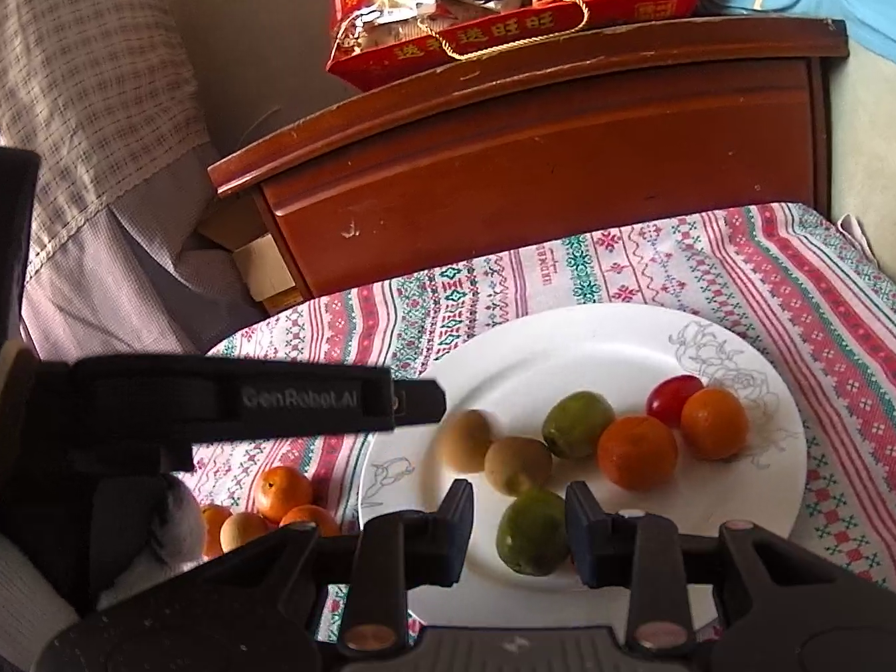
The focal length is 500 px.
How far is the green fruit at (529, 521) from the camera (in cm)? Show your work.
True size ≈ 3.1 cm
Edges: (527, 491), (535, 576)
Size in the image = sqrt((535 - 527)^2 + (576 - 491)^2) = 85 px
Depth = focal length * true size / size in the image = 500 * 3.1 / 85 = 18.2 cm
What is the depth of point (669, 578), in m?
0.071
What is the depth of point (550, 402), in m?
0.254
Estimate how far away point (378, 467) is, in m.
0.236
